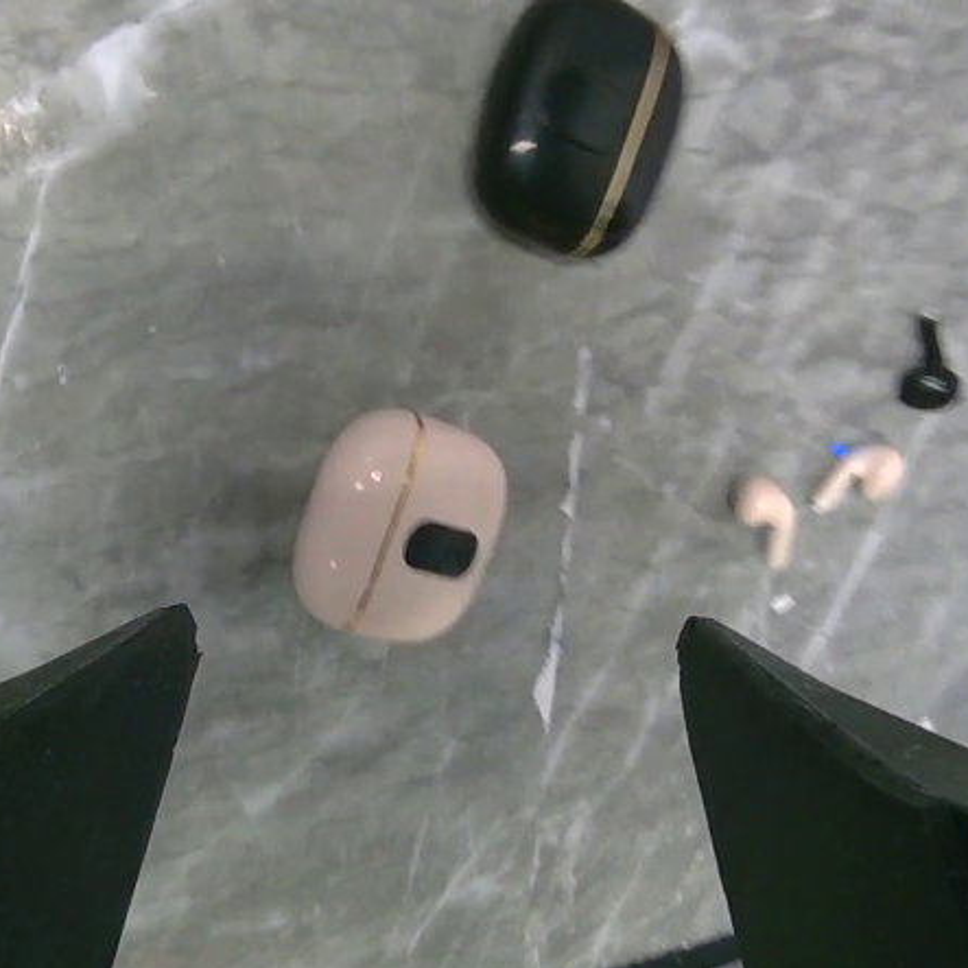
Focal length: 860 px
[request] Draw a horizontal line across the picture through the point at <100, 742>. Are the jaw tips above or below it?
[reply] Above.
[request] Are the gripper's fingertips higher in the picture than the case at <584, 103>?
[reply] No.
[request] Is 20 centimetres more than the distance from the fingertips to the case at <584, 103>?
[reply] Yes.
